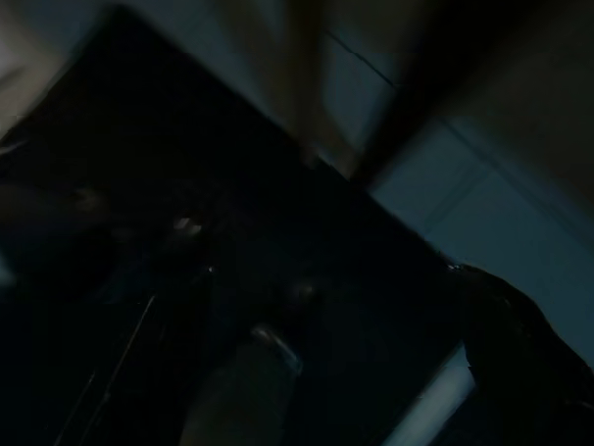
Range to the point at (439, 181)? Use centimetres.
70.9 centimetres
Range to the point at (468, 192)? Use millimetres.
709 millimetres
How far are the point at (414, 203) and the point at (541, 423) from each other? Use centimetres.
66.2 centimetres
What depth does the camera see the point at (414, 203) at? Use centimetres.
70.6 centimetres
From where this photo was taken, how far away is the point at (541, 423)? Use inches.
2.7 inches
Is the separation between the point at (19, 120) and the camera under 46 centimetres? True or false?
False
